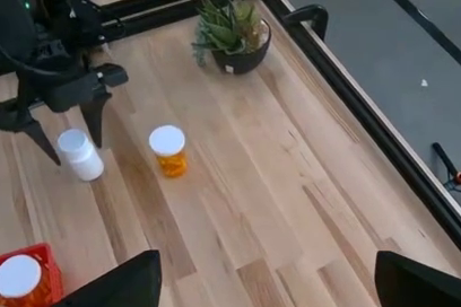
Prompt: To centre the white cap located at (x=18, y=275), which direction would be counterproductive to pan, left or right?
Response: Right

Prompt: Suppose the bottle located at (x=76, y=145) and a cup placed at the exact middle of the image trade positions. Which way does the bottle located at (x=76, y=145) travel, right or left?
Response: Right

